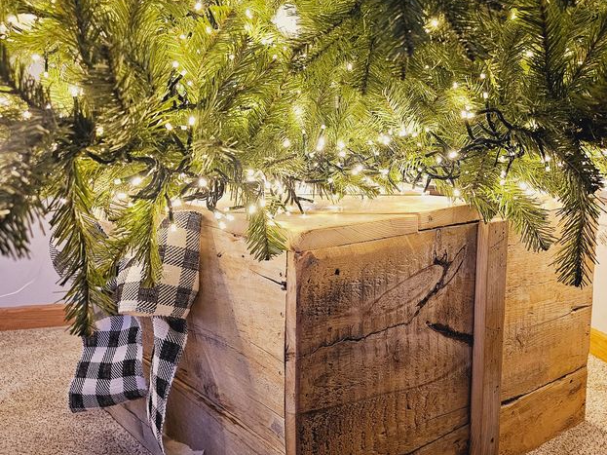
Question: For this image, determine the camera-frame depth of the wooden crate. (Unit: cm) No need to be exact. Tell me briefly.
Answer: About 105 cm.

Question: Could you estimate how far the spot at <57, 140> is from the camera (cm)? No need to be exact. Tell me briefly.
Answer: It's 60 cm away.

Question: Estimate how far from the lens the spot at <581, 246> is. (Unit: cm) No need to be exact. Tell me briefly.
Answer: Close to 78 cm.

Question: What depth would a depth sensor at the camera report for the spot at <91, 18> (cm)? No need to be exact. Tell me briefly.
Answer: 59 cm from the camera.

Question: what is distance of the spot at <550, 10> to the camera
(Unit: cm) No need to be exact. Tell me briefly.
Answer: 69 cm.

